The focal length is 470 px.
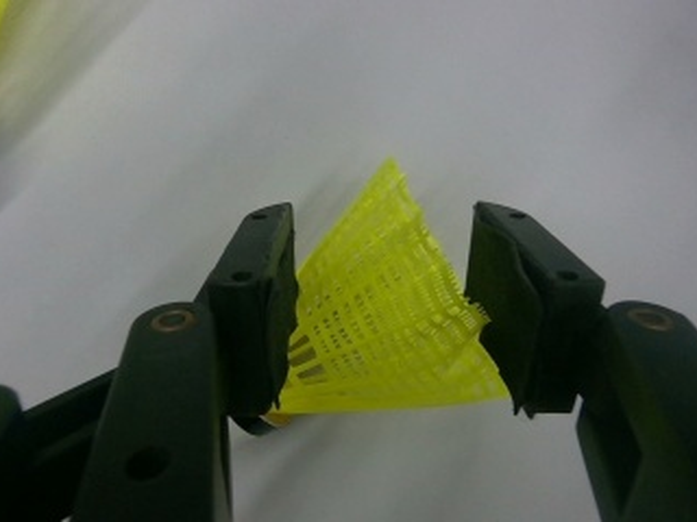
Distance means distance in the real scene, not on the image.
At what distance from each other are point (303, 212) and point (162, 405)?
0.311 ft

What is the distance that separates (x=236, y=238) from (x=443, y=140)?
0.086 metres

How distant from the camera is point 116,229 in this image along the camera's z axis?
14.2cm

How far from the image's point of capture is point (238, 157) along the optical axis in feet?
0.483

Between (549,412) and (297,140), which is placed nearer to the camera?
(549,412)

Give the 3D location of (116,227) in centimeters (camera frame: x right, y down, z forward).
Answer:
(-7.0, -1.0, 14.2)

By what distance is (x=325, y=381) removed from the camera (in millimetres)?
104

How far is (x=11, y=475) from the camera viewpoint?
5.6cm

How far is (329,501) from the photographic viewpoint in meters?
0.139

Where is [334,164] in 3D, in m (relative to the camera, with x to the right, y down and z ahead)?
(-0.004, -0.031, 0.149)

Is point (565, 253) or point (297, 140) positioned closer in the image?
point (565, 253)

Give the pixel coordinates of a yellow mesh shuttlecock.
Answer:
(380,316)

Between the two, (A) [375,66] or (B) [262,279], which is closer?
(B) [262,279]

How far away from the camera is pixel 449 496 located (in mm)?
142

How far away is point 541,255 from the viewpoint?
0.278ft

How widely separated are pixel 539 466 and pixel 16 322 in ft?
0.533

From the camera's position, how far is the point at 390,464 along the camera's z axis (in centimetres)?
14.2

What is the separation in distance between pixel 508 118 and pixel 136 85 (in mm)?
120
